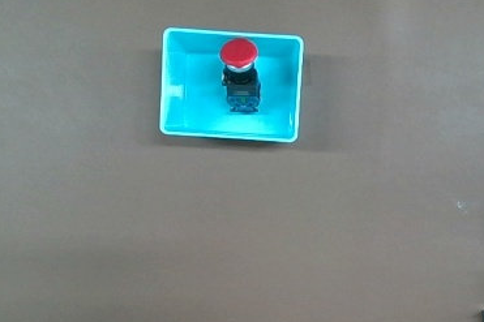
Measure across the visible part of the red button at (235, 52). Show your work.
Actual size ≈ 3.7 cm
Edges: (221, 52), (257, 52)
Apparent size = 257 - 221 = 36 px
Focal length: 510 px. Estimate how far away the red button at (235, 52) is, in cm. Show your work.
Distance from the camera = focal length × actual size / apparent size = 510 × 3.7 / 36 = 52.4 cm
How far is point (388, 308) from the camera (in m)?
0.618
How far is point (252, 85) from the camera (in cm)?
53.5
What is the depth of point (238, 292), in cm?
61.4
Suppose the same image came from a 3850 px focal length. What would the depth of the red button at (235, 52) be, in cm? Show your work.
Distance from the camera = focal length × actual size / apparent size = 3850 × 3.7 / 36 = 395.7 cm
